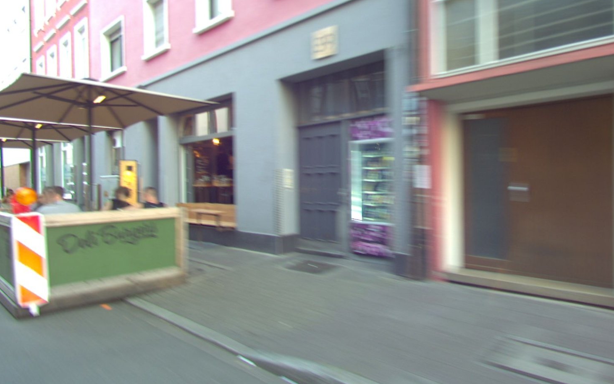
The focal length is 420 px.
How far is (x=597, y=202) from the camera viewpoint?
4.38m

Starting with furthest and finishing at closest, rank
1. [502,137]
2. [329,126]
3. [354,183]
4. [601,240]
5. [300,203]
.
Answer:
[300,203] → [329,126] → [354,183] → [502,137] → [601,240]

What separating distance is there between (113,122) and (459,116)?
21.4 ft

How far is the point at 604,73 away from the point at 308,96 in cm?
483

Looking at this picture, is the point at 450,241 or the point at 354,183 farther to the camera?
the point at 354,183

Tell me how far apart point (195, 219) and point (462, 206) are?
6.92m

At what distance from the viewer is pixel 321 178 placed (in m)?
7.59

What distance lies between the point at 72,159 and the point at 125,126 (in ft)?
30.9

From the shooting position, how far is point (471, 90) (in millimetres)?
4874

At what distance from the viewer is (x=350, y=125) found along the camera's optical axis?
7073mm

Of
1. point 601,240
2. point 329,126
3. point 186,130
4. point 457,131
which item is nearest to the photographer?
point 601,240

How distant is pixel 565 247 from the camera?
4611mm

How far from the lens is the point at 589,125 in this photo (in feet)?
14.5

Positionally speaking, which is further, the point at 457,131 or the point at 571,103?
the point at 457,131

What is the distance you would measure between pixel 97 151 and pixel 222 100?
743 cm

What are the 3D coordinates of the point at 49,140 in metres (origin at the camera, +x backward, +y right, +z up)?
(-11.16, -6.72, 1.30)

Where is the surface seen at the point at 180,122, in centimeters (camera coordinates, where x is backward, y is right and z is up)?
(-1125, -336, 181)

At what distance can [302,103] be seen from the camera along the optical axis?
327 inches

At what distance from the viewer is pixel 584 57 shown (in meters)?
3.75

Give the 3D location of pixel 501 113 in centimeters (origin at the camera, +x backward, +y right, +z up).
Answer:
(-507, 239, 94)

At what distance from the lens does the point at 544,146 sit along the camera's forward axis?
4738 millimetres

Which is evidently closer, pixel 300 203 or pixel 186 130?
pixel 300 203

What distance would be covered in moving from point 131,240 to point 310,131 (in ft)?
12.0
